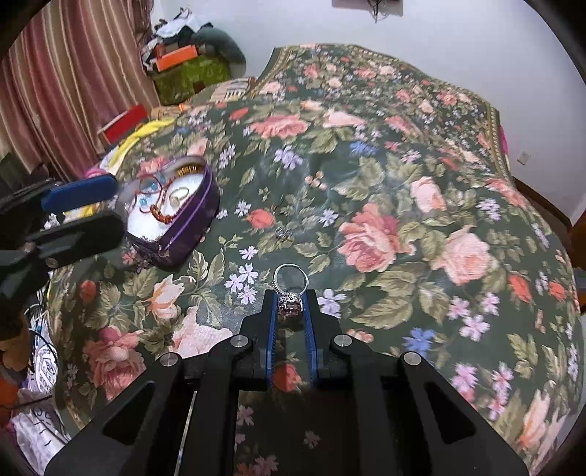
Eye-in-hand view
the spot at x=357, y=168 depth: 7.2in.
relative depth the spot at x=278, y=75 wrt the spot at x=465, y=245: 14.6in.
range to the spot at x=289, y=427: 3.5in.
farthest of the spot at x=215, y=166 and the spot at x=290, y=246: The spot at x=215, y=166.
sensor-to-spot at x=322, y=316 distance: 3.8in.
